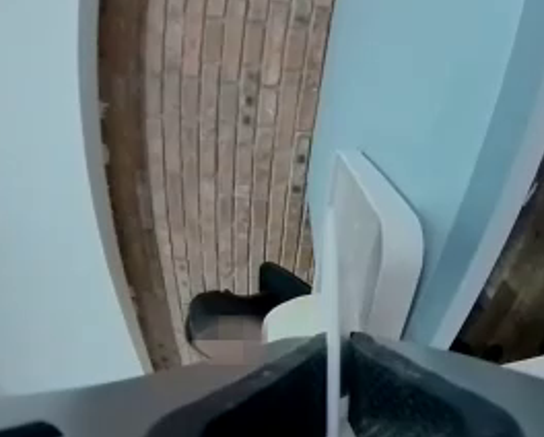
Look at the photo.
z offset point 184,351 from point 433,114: 1411 millimeters
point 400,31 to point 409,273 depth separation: 72 millimeters
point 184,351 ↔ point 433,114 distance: 1702 millimeters
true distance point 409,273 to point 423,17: 204 millimeters
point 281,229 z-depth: 1139 millimeters
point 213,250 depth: 1214 millimeters
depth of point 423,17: 198 millimeters
